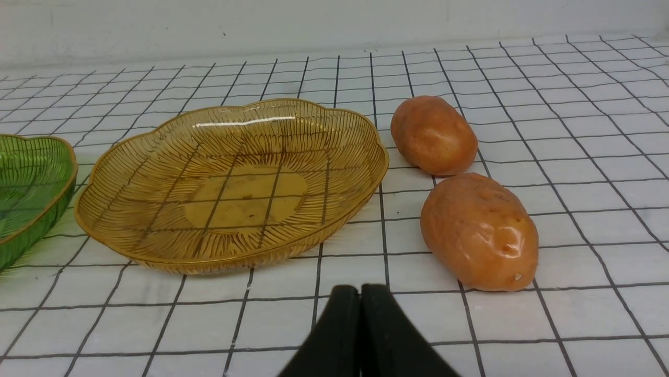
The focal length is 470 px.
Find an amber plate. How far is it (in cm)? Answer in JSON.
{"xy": [233, 184], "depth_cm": 44.2}
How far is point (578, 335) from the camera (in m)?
0.282
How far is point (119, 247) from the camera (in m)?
0.333
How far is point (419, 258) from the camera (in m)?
0.343
